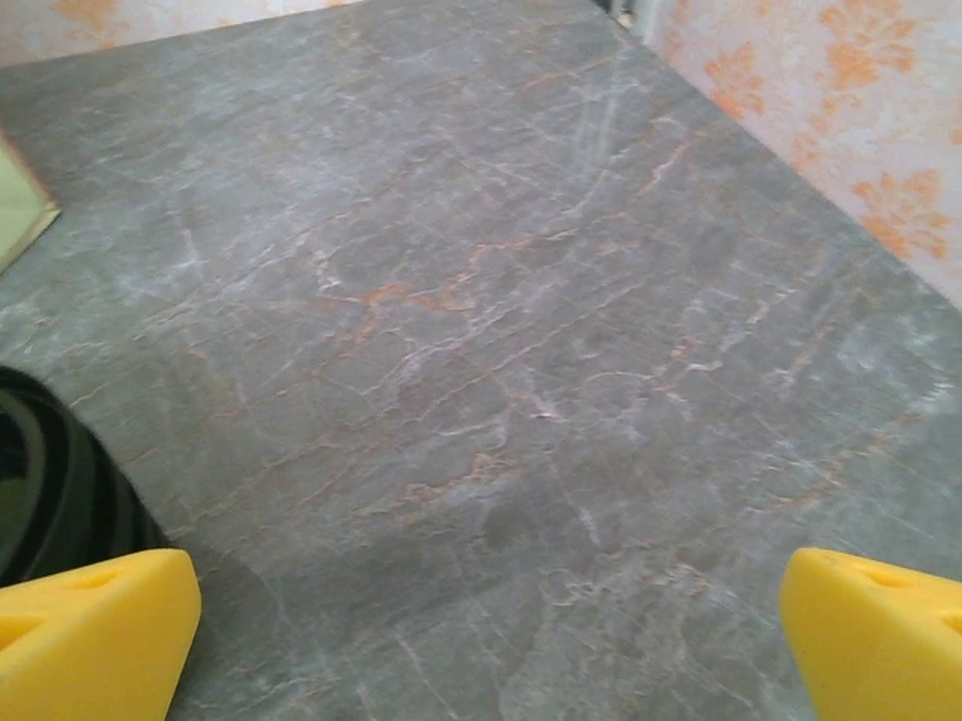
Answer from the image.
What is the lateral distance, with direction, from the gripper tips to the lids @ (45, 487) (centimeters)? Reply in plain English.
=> Compared with the fingertips, the lids @ (45, 487) sits off to the side by 8.4 cm to the left.
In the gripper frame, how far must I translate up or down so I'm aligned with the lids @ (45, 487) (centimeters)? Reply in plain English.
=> In the tool frame, the up-or-down offset from the tool line to the lids @ (45, 487) is 0.2 cm up.
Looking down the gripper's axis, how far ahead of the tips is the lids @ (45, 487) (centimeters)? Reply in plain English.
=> Depth-wise, along the approach, the lids @ (45, 487) lies in front of the fingers by 2.0 cm.
